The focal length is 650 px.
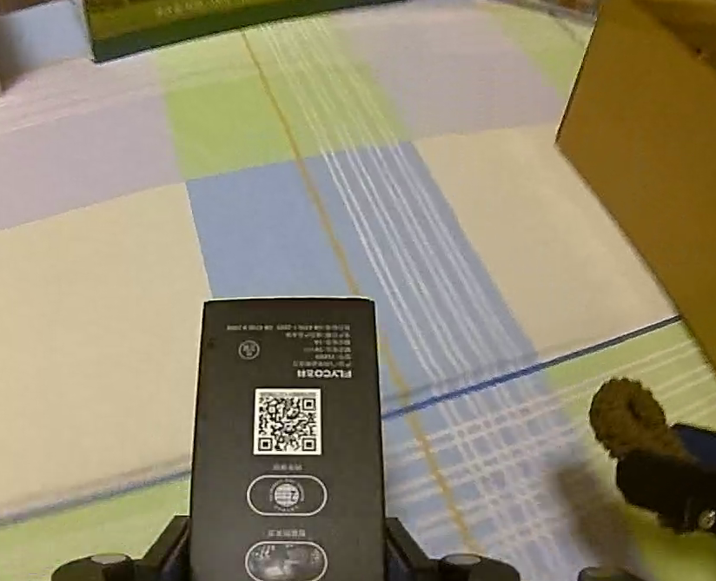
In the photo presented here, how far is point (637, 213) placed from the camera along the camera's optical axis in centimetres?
37.6

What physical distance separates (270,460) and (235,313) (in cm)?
3.8

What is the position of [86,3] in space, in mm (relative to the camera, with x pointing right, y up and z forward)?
(-184, 209, 399)

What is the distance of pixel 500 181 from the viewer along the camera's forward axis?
406 mm

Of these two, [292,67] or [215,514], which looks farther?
[292,67]

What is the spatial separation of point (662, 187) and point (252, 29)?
1.075 ft

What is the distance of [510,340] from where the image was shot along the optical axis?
13.00 inches

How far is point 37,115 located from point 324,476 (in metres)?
0.377

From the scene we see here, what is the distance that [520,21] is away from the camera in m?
0.556

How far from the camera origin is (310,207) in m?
0.370

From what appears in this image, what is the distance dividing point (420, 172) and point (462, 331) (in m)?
0.119

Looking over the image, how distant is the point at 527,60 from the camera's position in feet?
1.674

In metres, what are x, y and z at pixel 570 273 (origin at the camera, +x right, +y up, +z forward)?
(0.124, 0.012, 0.366)

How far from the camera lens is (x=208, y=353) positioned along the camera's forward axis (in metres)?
0.148

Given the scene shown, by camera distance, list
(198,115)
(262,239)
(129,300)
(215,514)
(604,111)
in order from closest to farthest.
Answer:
(215,514) < (129,300) < (262,239) < (604,111) < (198,115)

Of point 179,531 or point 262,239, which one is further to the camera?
point 262,239

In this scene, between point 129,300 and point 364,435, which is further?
point 129,300

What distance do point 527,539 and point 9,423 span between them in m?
0.243

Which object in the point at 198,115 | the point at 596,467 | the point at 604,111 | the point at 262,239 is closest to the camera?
the point at 596,467

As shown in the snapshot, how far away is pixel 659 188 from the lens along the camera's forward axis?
0.349m

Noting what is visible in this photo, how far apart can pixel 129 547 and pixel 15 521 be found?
2.12 inches

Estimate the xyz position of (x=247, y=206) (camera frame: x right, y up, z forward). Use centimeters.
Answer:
(-6.2, 4.9, 36.5)

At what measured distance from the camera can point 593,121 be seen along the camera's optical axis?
393mm
